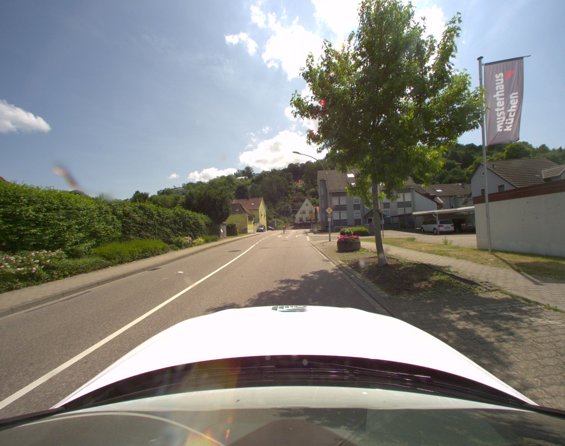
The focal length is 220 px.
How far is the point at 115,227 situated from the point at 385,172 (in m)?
12.5

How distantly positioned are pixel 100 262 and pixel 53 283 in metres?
2.01

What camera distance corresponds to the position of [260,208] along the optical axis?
60.3 metres

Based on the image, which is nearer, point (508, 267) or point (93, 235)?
point (508, 267)

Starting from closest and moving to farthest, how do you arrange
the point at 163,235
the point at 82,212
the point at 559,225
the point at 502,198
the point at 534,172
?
the point at 559,225 → the point at 502,198 → the point at 82,212 → the point at 163,235 → the point at 534,172

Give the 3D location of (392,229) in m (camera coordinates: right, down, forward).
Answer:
(18.70, 1.06, 36.32)

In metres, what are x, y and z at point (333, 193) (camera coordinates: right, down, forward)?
(9.43, -5.34, 39.52)

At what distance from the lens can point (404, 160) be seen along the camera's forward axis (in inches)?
237

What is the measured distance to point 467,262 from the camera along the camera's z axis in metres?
6.43

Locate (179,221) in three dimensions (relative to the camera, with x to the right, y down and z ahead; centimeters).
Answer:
(-819, -12, 1740)

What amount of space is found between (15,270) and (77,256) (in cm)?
319

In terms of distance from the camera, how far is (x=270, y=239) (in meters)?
24.1

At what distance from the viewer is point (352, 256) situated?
9598mm

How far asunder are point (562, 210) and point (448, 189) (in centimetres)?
5836

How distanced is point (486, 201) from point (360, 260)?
16.3 ft

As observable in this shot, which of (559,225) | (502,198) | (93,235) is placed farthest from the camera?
(93,235)

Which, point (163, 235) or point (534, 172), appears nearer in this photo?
point (163, 235)

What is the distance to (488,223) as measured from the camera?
7649 mm

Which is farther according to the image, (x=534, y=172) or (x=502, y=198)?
(x=534, y=172)

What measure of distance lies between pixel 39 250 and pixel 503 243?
1665 cm

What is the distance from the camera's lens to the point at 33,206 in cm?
731

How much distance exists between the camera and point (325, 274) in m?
6.49

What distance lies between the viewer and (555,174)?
23.7 metres
